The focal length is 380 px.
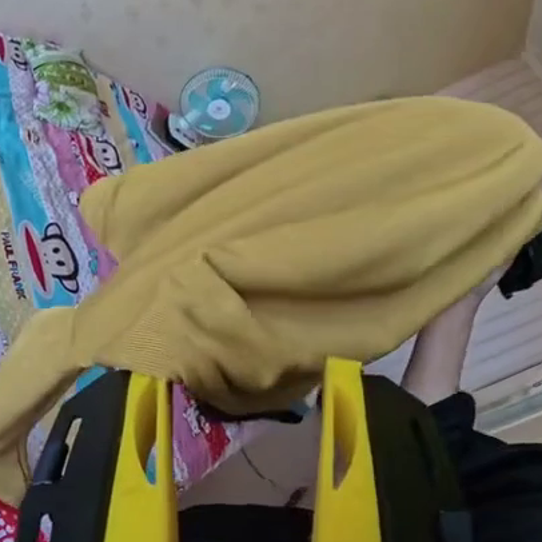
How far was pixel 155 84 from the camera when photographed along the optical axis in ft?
5.468

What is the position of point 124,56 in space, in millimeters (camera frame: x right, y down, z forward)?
(-597, -950, 1448)

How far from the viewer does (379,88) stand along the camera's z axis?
2.415m

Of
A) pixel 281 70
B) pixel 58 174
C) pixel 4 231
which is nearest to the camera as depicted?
pixel 4 231

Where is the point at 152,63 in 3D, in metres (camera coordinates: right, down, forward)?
(-0.504, -0.955, 1.550)

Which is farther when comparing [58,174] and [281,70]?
[281,70]

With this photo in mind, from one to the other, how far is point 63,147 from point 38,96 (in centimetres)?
23.1

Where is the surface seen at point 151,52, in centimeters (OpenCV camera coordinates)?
(-49.6, -98.0, 149.8)

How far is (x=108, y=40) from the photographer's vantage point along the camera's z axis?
1338 mm

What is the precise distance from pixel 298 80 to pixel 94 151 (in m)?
1.344

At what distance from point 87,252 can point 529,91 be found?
3.112 metres

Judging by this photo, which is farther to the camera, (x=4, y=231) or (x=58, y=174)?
(x=58, y=174)

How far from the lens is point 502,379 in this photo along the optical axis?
95.81 inches

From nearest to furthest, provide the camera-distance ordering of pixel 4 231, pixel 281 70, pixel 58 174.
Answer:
pixel 4 231
pixel 58 174
pixel 281 70

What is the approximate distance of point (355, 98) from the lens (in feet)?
7.875

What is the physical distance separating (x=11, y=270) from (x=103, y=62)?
115.3cm

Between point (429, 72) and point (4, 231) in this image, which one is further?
point (429, 72)

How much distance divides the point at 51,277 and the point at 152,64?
4.022 ft

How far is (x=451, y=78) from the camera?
2.556 metres

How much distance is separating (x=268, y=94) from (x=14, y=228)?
1686 millimetres

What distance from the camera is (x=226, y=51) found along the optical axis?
5.519 ft

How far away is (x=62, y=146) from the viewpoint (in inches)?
41.40

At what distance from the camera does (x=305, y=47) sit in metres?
1.857
